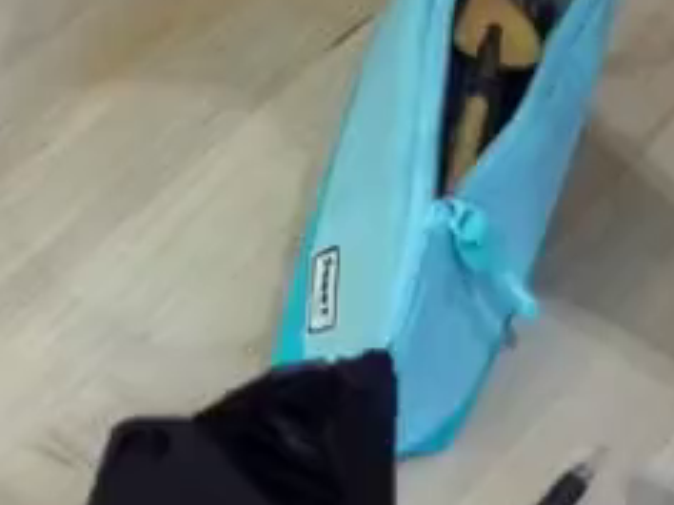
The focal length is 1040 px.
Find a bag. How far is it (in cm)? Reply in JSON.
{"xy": [424, 235], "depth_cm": 34.2}
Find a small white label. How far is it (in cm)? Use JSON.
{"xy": [324, 289], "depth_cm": 39.0}
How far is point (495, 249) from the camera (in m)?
0.359
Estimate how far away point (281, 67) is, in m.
0.471
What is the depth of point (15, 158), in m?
0.449
